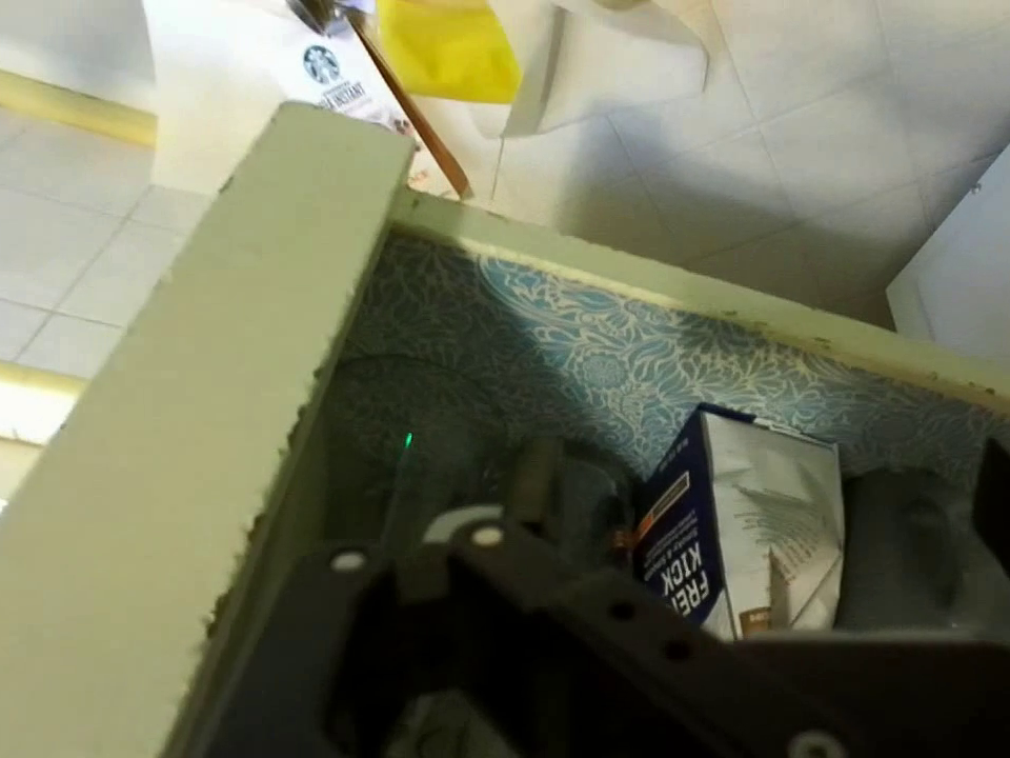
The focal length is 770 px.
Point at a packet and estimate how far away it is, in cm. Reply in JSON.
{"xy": [779, 515], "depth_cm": 30.3}
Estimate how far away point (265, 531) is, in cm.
17.7
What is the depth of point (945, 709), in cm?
8.5
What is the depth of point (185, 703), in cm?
14.2
